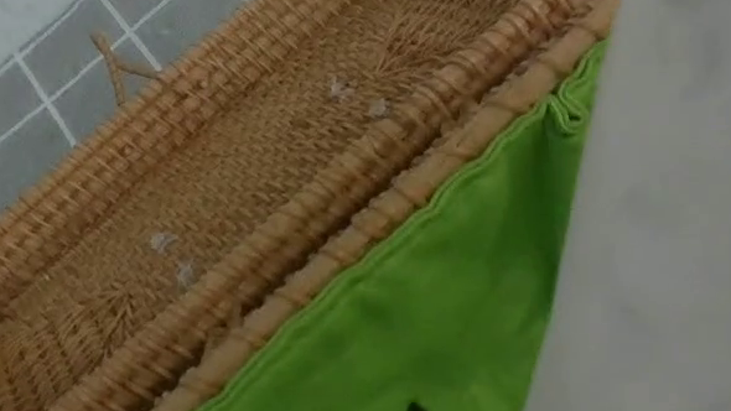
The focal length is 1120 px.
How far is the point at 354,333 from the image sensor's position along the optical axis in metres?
0.246

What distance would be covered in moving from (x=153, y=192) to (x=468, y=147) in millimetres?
193

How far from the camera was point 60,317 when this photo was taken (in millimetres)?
369

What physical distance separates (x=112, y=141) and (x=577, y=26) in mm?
219

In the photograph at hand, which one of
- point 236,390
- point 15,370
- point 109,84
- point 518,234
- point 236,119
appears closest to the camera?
point 236,390

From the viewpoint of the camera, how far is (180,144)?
1.368ft

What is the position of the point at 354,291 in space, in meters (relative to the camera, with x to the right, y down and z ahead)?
(-0.002, 0.018, 0.238)

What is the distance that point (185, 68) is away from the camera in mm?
419

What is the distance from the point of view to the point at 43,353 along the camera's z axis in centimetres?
35.4

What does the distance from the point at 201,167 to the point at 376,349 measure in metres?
0.165

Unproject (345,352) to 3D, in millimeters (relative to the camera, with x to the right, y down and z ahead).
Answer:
(-5, 32, 247)

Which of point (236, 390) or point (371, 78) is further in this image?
point (371, 78)

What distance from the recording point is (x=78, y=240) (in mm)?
409

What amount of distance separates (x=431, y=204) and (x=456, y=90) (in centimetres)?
4.8

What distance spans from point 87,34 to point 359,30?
0.164 metres

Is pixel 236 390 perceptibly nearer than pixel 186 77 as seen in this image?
Yes

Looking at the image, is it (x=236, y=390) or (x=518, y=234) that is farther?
(x=518, y=234)

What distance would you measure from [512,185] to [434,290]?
0.096ft

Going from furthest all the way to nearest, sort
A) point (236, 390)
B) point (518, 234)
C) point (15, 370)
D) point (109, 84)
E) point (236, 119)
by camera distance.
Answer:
point (109, 84) → point (236, 119) → point (15, 370) → point (518, 234) → point (236, 390)

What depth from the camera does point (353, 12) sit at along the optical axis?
0.411 meters

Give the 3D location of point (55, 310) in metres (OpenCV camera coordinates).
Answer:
(-0.106, 0.036, 0.374)

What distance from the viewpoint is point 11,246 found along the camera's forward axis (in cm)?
40.2

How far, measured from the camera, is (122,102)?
1.427 ft
